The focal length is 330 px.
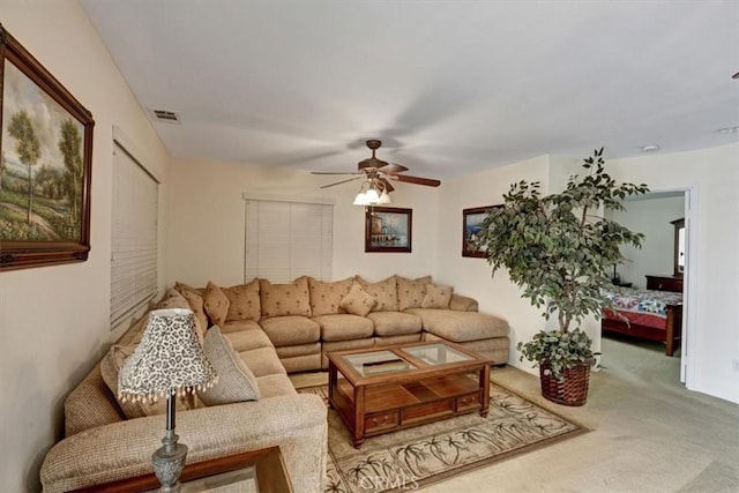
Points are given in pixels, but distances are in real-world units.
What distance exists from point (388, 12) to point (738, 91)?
8.13ft

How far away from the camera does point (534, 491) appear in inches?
77.5

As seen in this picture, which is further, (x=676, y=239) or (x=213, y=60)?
(x=676, y=239)

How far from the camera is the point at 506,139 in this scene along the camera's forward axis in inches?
128

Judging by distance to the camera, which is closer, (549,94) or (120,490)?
(120,490)

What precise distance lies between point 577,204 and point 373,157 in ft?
6.22

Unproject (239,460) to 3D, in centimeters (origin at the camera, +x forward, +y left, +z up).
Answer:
(126, 49, -81)

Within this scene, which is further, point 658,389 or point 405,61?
point 658,389

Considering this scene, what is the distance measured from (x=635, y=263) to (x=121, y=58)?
9.30 meters

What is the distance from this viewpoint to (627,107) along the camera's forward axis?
8.19ft

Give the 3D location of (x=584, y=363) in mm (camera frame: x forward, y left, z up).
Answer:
(3020, -1960, -1062)

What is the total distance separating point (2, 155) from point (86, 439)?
995 millimetres

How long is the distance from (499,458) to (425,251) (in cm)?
357

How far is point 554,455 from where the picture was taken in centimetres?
230

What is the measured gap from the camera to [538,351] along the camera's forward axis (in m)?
3.15

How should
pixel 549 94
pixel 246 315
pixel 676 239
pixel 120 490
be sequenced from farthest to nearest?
1. pixel 676 239
2. pixel 246 315
3. pixel 549 94
4. pixel 120 490

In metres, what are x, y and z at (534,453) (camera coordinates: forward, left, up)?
(2.33, -1.16, -1.45)

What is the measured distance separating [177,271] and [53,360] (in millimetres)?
3053

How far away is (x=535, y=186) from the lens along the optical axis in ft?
11.3

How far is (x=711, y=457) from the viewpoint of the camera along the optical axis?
2.29m

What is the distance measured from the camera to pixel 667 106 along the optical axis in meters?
2.46

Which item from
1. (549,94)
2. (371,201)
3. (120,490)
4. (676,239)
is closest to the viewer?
(120,490)

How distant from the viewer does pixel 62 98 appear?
1.32 meters
